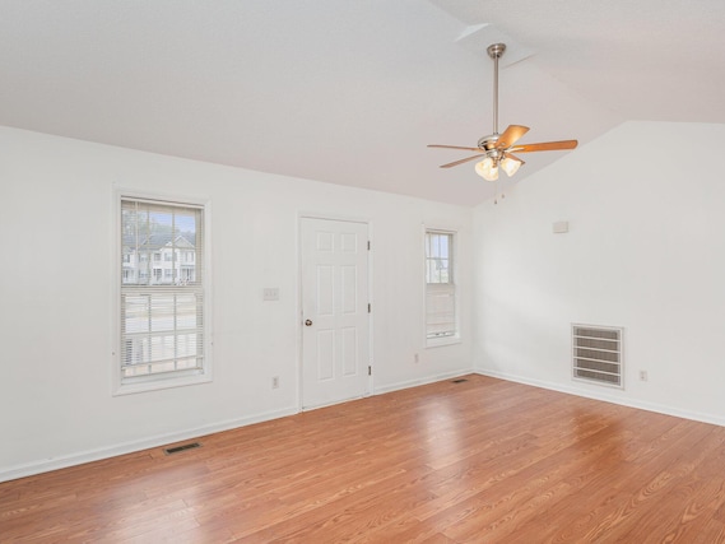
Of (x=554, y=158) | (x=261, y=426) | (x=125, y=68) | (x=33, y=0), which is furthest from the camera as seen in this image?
(x=554, y=158)

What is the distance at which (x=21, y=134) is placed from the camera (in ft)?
9.62

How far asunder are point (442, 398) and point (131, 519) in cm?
332

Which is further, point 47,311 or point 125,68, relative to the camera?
point 47,311

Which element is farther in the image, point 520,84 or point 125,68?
point 520,84

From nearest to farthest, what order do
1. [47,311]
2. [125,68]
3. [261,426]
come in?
[125,68] → [47,311] → [261,426]

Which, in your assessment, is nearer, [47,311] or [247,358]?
[47,311]

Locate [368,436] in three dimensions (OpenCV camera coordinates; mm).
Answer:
(54, 1460, 3668)

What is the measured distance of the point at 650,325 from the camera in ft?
14.4

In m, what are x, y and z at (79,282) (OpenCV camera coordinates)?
(-2.18, 0.08, 3.13)

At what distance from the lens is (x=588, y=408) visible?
14.5ft

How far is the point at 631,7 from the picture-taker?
2.17 metres

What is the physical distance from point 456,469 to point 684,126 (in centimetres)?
396

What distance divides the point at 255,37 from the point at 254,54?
0.14 meters

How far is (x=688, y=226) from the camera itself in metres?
4.13

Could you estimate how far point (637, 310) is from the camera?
4483mm

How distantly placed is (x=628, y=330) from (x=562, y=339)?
737 millimetres

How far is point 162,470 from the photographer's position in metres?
3.01

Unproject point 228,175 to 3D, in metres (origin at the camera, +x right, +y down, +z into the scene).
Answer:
(-1.27, -0.92, 3.88)

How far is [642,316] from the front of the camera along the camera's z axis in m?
4.45

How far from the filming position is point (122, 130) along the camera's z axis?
10.2 feet

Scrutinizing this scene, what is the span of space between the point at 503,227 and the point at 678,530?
400cm

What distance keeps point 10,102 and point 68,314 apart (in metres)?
1.49
